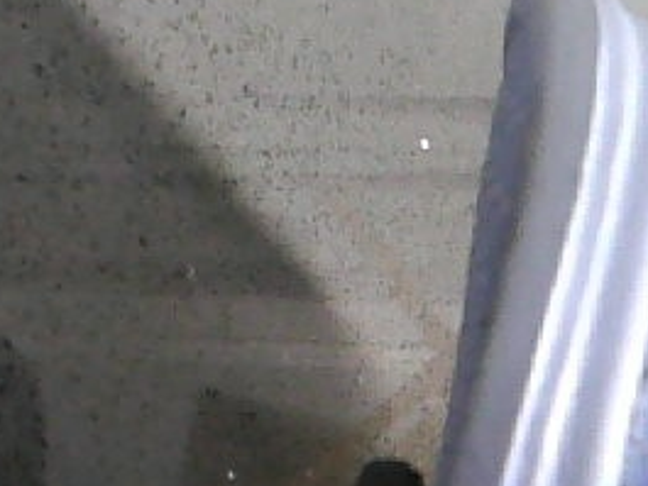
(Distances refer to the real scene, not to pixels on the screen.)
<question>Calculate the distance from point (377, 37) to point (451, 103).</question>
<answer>Approx. 0.097 m</answer>
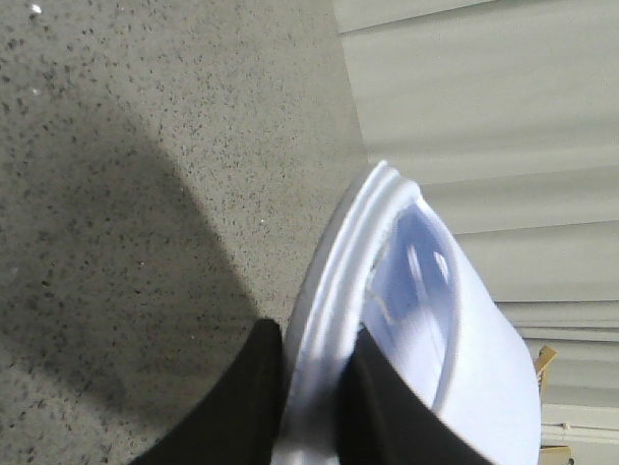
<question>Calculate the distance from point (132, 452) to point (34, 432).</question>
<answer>Approx. 0.055 m</answer>
